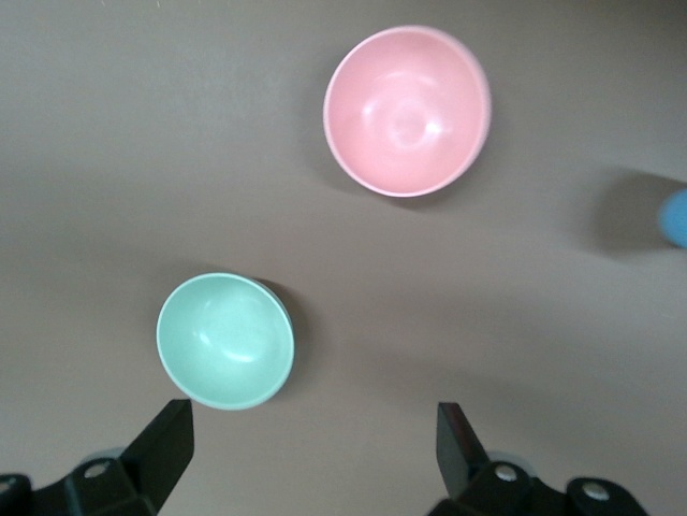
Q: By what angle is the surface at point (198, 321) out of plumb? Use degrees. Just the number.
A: 49
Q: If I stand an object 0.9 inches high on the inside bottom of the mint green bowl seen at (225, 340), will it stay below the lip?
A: Yes
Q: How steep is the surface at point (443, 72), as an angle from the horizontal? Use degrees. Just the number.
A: 49
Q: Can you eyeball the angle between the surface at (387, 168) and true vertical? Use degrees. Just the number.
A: 62
